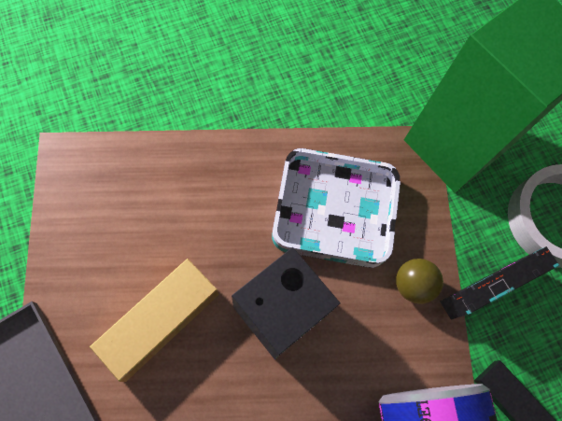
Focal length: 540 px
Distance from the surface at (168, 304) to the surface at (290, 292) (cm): 10.9 cm
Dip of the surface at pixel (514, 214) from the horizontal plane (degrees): 90 deg
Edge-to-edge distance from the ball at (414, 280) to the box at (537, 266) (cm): 0.8 cm
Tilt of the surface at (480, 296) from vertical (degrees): 90 deg
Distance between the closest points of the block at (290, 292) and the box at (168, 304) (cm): 1.8 cm
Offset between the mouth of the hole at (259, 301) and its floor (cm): 0.5 cm
